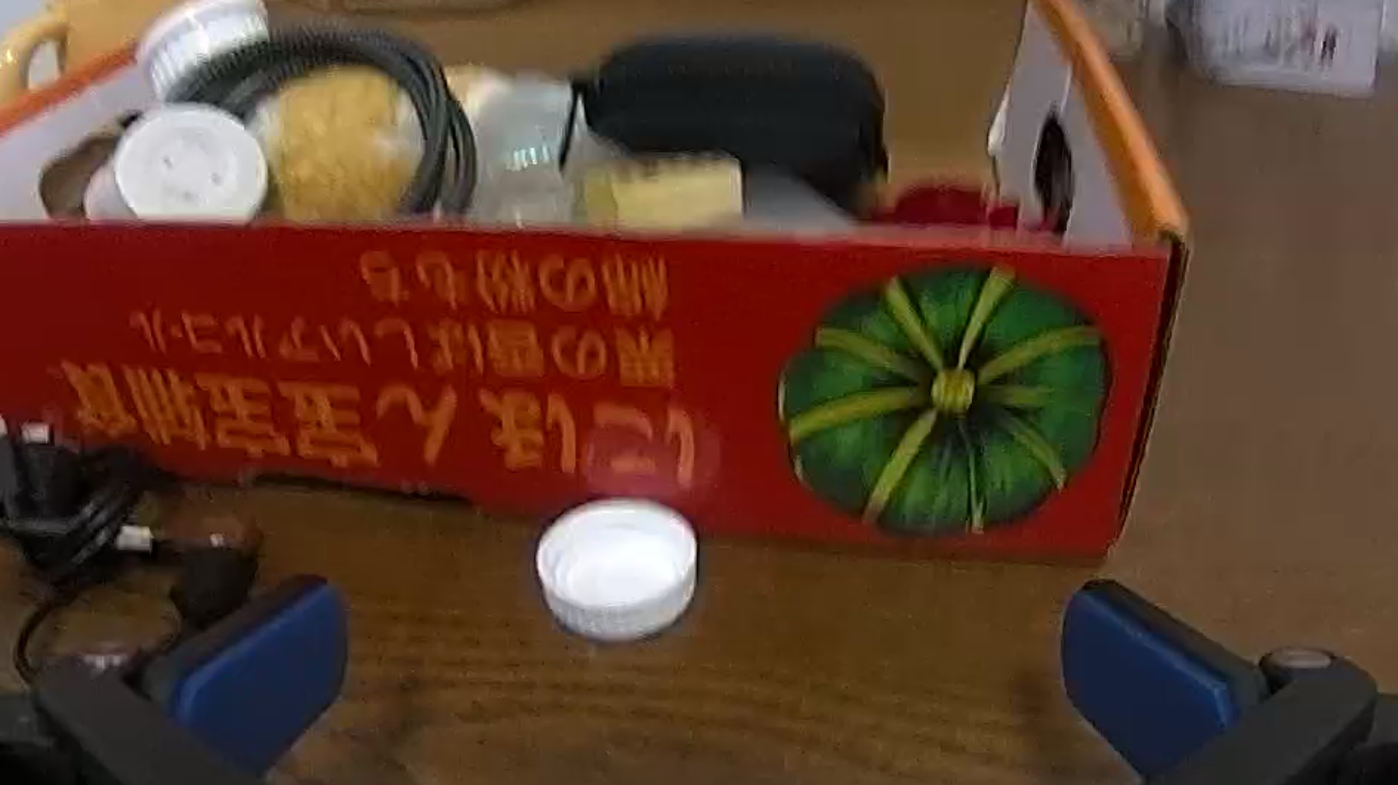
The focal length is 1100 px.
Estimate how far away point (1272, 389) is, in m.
0.258
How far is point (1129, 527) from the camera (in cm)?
21.7
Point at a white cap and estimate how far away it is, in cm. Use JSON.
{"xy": [617, 568], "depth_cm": 20.0}
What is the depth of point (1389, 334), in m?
0.279
